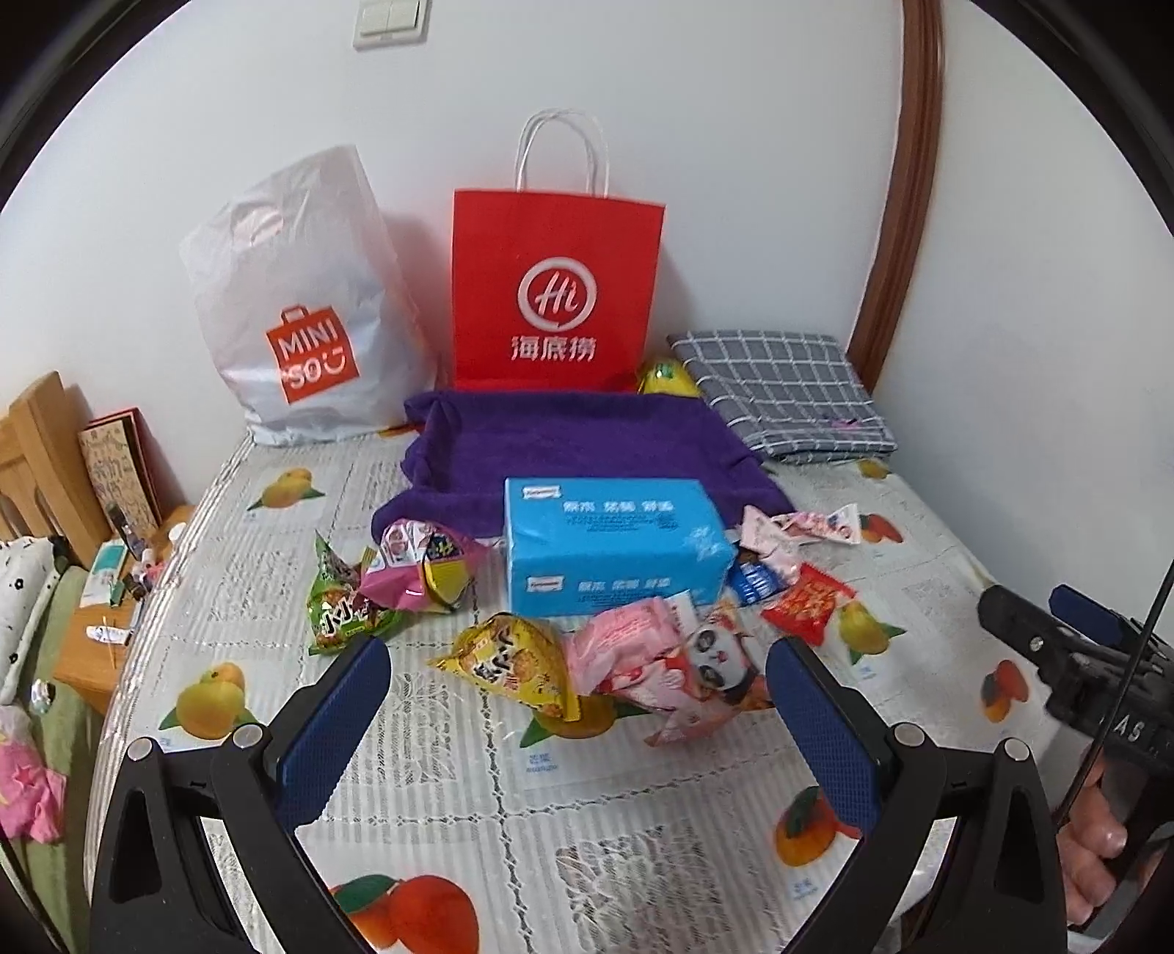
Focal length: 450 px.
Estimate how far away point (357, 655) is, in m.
0.090
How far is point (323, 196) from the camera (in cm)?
28.3
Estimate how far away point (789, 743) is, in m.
0.233
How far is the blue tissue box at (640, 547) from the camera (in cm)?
30.5
